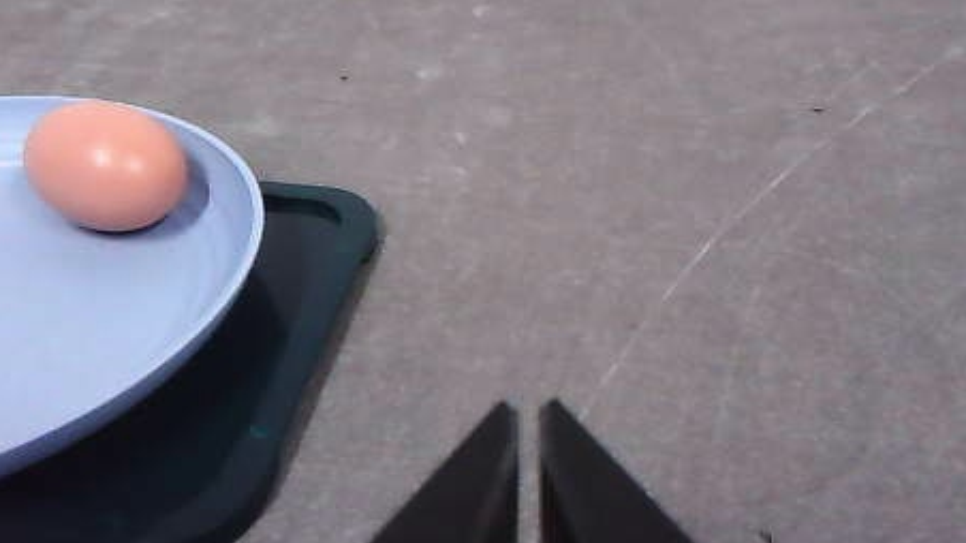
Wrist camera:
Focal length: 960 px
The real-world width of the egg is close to five centimetres.
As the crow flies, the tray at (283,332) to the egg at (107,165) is eight centimetres.
